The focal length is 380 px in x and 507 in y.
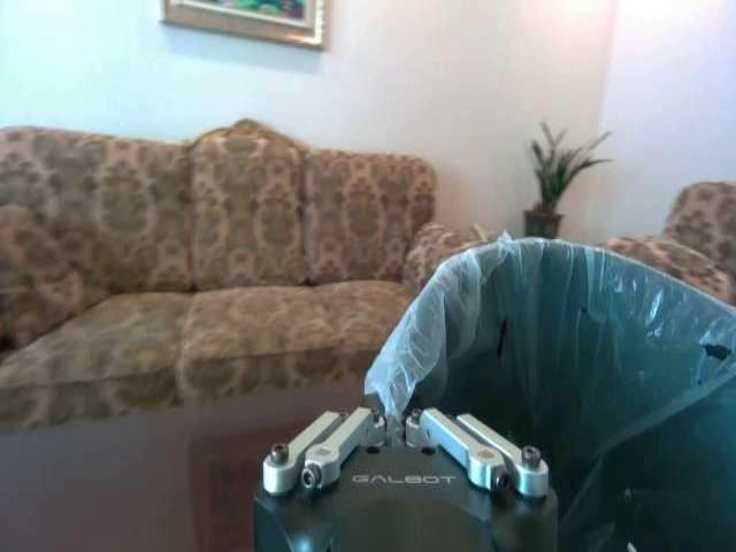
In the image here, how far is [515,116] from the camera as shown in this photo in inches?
105.27

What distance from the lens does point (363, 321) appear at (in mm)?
1563

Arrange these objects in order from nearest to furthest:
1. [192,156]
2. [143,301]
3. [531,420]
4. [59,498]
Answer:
[531,420] < [59,498] < [143,301] < [192,156]

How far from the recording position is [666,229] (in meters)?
1.707

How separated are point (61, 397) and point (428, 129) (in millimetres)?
2116

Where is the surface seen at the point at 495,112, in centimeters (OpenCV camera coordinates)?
(86.1, -86.9, 260.6)

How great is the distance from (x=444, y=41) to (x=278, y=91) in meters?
1.080

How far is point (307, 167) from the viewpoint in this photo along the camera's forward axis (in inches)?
77.18

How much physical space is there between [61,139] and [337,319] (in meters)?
1.295

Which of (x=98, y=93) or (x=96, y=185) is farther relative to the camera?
(x=98, y=93)

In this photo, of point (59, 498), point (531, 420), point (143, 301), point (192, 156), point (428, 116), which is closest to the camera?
point (531, 420)

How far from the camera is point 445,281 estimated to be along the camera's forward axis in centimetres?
26.7

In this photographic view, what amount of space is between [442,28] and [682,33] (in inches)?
62.58

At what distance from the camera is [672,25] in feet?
8.145

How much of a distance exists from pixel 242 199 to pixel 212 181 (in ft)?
0.489

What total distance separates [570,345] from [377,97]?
218.3 centimetres

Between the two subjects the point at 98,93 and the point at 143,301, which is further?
the point at 98,93

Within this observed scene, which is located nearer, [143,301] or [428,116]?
[143,301]

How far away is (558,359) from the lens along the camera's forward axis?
0.308 metres

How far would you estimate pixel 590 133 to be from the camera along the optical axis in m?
2.964

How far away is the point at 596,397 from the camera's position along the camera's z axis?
11.70 inches

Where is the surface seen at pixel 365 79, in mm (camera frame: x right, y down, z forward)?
(-39, -896, 2255)

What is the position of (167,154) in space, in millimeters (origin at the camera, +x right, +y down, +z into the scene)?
(-946, -429, 1730)
